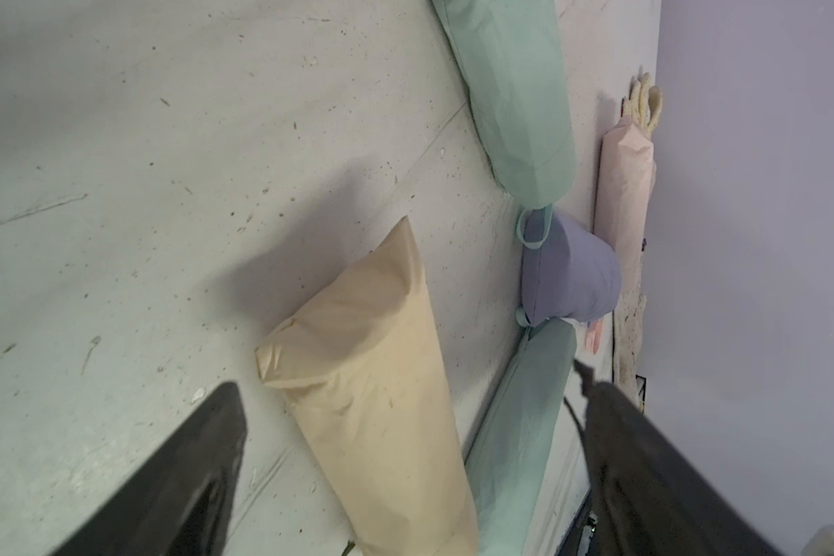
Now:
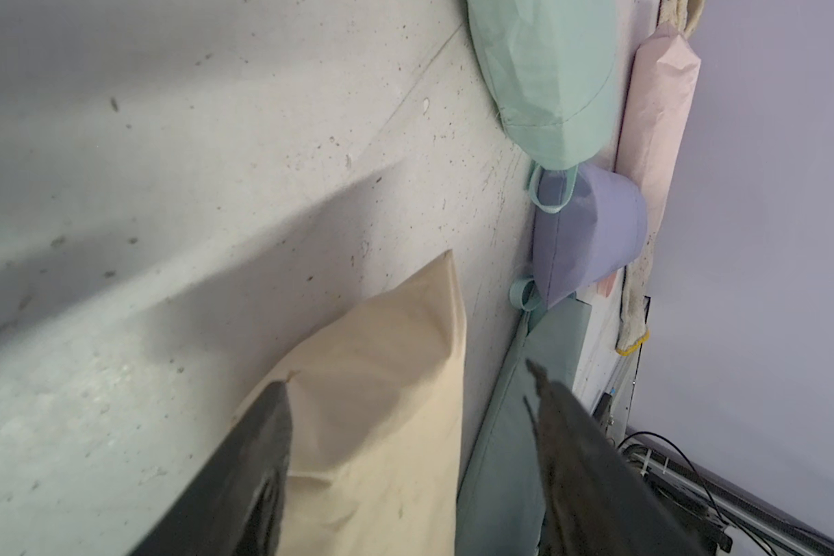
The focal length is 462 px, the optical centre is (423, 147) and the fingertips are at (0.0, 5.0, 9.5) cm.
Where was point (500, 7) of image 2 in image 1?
[489, 91]
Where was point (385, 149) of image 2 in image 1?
[418, 177]
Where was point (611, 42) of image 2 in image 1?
[566, 117]
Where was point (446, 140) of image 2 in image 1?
[455, 179]
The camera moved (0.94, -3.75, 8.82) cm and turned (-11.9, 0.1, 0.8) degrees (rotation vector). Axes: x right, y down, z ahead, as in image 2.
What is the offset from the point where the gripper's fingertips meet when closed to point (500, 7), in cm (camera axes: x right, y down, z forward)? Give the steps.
Same point in image 1: (489, 91)
Lens distortion: small, but non-square pixels can throw off triangulation
Estimated depth ≈ 15.6 cm
Right of the camera ≈ 2.6 cm
Down from the camera ≈ -4.4 cm
From the fingertips = (right, down, depth) - fingertips = (2.6, -4.4, 15.6) - (0.0, 5.0, 9.5) = (2.6, -9.4, 6.1) cm
Would closing now pinch that exact spot? no
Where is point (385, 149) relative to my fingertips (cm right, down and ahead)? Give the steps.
Same point in image 1: (418, 177)
Lens distortion: small
Corrected for the turn = (418, 177) rotated by (11.9, -0.1, -0.8) degrees = (417, 81)
Disparity in y = 81 - 149 = -68 px
Pixels from centre = 81 - 147 = -66 px
Depth = (focal length * move down - pixels from centre * move ahead) / disparity = (462 * (-3.75) - (-66) * 8.82) / (-68) = (-1732.5 - (-582.12)) / (-68) = -1150.38 / (-68) = 16.9 cm
Right of the camera = (x - centre x) * depth / focal length = (385 - 423) * 16.9 / 462 = -1.4 cm
Down from the camera = (y - centre y) * depth / focal length = (149 - 147) * 16.9 / 462 = 0.1 cm
From the fingertips = (right, down, depth) - fingertips = (-1.4, 0.1, 16.9) - (0.0, 5.0, 9.5) = (-1.4, -4.9, 7.4) cm
Would closing now pinch that exact spot? no
